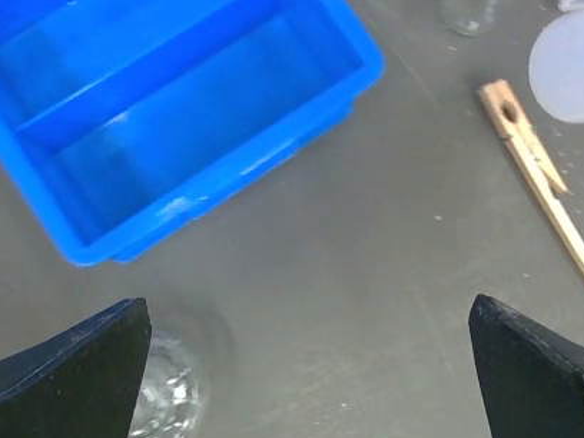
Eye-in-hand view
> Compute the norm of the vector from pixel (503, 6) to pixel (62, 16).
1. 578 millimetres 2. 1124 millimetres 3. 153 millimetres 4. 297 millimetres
4. 297 millimetres
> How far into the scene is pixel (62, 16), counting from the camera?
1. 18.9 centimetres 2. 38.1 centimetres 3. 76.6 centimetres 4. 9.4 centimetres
2. 38.1 centimetres
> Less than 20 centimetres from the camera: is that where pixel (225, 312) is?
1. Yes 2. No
2. No
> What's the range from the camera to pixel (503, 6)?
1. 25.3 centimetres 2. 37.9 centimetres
2. 37.9 centimetres
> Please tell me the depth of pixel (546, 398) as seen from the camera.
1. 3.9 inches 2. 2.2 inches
1. 3.9 inches
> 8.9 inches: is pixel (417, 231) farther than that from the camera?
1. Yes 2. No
1. Yes
